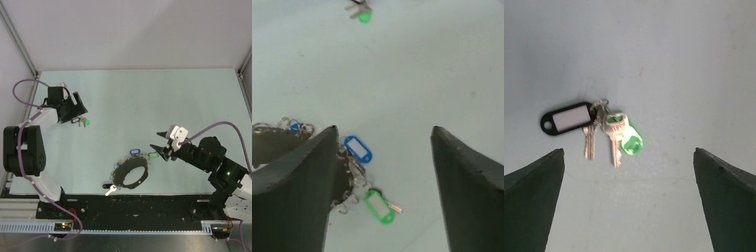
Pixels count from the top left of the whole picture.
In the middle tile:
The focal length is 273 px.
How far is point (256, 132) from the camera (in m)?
0.380
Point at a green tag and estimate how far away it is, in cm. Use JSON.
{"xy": [378, 207], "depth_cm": 36.0}
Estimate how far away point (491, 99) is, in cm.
50.1
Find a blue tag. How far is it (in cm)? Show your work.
Position in the image: (358, 149)
Opposite edges: (346, 136), (370, 161)
Apparent size = sqrt((370 - 346)^2 + (161 - 136)^2) = 35 px
True size: about 5.0 cm
Depth = focal length * true size / apparent size = 273 * 5.0 / 35 = 39.0 cm
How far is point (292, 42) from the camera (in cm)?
48.2
